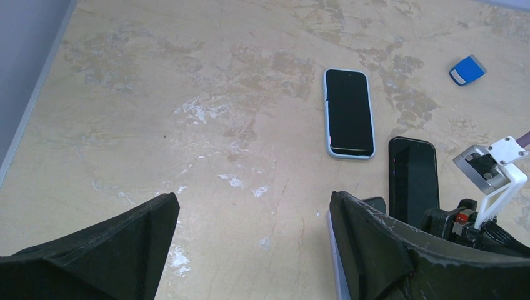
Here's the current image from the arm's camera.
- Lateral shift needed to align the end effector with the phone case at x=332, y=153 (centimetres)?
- 10.2 centimetres right.
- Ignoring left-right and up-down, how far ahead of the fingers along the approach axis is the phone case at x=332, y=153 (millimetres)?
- That'd be 187 millimetres.
